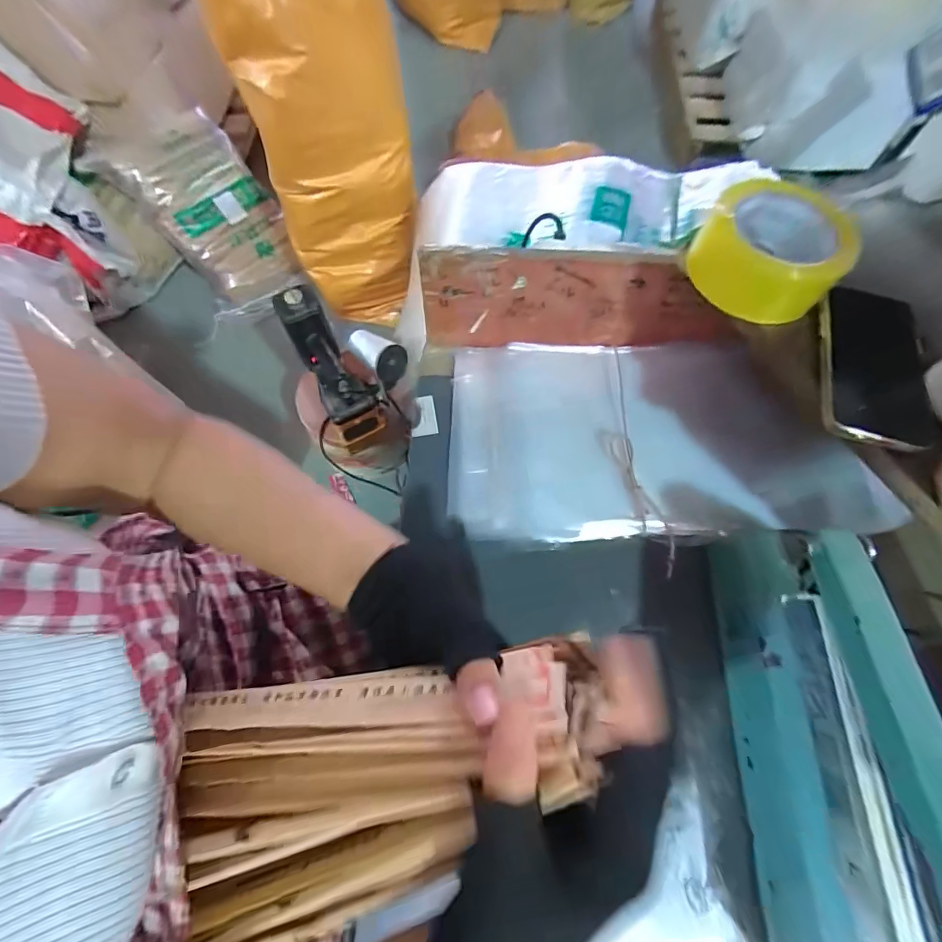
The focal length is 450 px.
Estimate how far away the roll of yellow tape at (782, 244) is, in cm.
38.8
